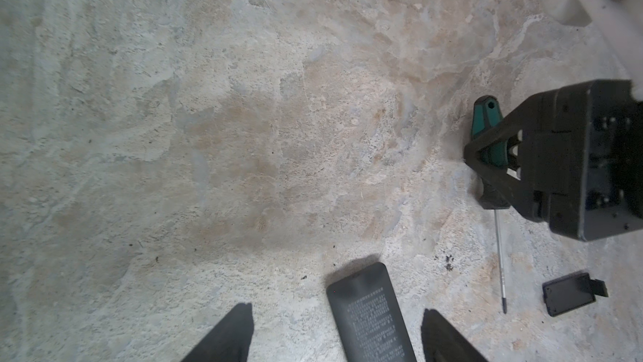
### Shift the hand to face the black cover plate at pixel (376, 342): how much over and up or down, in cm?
3cm to the right, 8cm down

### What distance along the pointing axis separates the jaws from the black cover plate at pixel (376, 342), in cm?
4cm

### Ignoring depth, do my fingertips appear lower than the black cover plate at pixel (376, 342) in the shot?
no

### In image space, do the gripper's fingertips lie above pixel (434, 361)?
yes

